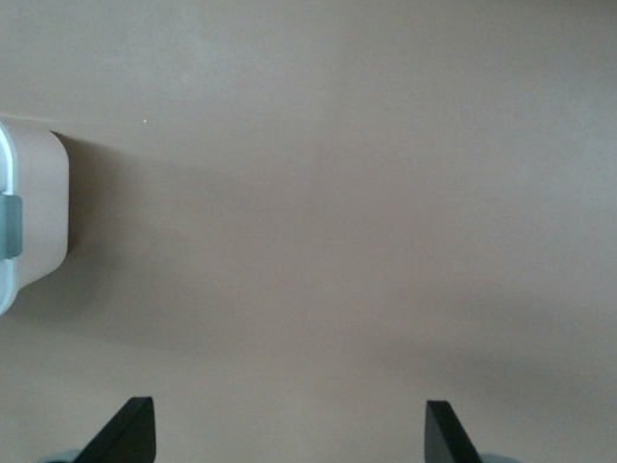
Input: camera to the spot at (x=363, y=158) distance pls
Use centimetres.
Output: 57.1
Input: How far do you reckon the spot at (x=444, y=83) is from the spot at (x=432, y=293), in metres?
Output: 0.261
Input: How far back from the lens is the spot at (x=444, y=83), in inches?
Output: 21.5
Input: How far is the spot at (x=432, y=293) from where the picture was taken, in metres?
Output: 0.591
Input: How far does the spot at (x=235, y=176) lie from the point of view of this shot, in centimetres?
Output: 59.1
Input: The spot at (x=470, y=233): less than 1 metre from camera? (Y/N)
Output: Y
